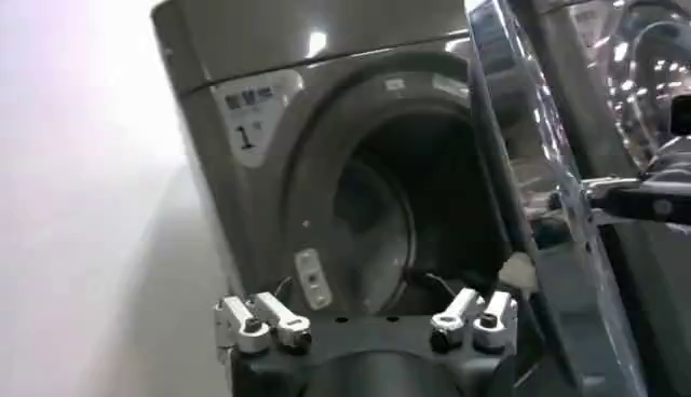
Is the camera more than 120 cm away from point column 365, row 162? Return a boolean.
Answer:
False
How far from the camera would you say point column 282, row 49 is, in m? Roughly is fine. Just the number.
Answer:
0.53
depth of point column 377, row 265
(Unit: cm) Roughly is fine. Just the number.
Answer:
57
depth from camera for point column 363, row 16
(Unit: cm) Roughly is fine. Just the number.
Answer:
60
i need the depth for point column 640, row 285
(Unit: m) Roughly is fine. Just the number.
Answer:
0.75
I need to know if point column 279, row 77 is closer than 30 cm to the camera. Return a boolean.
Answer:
False
